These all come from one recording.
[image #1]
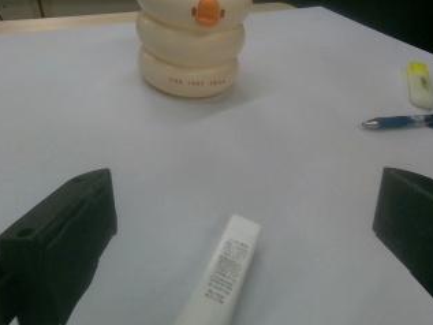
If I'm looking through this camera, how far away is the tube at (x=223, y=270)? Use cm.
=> Maybe 15.8 cm.
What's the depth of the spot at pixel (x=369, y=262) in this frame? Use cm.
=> About 18.4 cm.
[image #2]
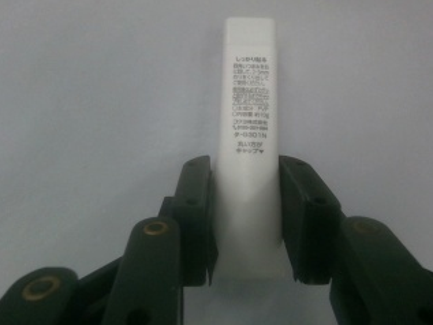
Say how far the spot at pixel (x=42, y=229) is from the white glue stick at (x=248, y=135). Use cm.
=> It comes to 9.5 cm.
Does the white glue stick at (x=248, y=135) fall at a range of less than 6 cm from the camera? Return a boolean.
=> false
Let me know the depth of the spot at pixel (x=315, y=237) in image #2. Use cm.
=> I'd say 7.6 cm.
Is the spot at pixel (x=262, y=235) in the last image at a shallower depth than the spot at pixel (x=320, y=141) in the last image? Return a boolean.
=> true
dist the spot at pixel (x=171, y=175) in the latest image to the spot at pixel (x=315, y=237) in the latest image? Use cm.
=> My estimate is 7.1 cm.
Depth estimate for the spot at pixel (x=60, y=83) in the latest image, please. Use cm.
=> Maybe 13.5 cm.
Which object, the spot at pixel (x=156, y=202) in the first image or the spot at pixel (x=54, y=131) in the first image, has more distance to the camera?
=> Looks like the spot at pixel (x=54, y=131) in the first image.
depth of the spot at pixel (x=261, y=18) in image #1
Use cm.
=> It's 50.3 cm away.
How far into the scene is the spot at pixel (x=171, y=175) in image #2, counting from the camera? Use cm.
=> 13.0 cm or so.
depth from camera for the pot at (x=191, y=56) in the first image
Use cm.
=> About 25.2 cm.
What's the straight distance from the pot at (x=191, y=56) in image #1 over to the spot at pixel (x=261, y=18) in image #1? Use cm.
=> About 31.1 cm apart.
